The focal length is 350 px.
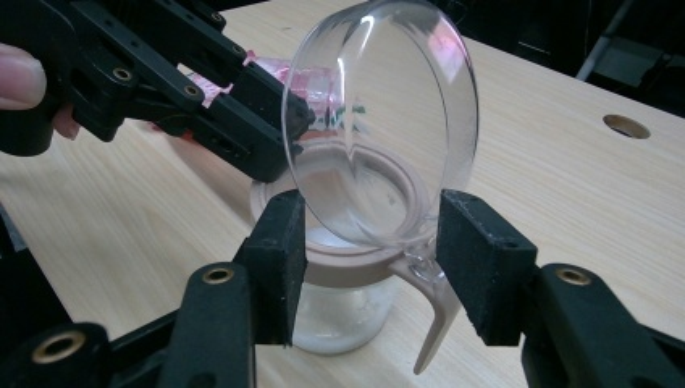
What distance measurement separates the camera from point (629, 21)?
4.193 ft

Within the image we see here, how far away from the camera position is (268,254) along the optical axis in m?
0.068

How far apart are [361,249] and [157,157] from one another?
228mm

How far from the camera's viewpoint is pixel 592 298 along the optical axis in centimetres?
6.0

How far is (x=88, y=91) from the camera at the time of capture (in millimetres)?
117

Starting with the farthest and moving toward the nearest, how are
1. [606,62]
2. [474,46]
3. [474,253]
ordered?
[606,62] > [474,46] > [474,253]

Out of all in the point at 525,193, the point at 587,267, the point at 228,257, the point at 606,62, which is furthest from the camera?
the point at 606,62

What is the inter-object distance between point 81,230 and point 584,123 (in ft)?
1.629

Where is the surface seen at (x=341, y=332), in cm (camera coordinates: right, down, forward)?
(0.0, 7.9, 20.2)

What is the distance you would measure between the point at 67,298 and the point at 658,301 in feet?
1.258

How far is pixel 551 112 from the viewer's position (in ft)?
1.348

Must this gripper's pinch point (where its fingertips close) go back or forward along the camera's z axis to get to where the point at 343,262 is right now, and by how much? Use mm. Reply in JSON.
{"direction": "forward", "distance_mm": 30}

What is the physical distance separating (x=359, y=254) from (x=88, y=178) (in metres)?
0.244

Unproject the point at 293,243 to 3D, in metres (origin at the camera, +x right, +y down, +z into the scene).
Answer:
(-0.010, 0.010, 0.076)

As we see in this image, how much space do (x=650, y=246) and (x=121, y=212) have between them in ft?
1.329

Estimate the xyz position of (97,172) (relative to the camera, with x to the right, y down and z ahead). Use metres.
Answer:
(-0.194, -0.018, 0.277)

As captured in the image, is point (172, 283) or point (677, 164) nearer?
point (172, 283)

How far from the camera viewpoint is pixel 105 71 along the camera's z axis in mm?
108

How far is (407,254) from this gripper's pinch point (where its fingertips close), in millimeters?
39

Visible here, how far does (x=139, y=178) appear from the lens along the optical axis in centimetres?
27.7

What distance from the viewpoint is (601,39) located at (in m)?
1.322

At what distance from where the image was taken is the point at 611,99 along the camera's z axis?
17.72 inches

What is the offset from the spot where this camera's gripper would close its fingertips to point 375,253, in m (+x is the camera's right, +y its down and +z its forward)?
(0.005, 0.016, 0.033)

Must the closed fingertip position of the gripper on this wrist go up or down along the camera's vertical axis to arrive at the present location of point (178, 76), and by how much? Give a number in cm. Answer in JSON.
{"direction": "up", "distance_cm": 5.1}

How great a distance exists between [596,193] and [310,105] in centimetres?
31.1

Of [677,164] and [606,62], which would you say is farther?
[606,62]

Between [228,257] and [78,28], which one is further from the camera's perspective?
[228,257]
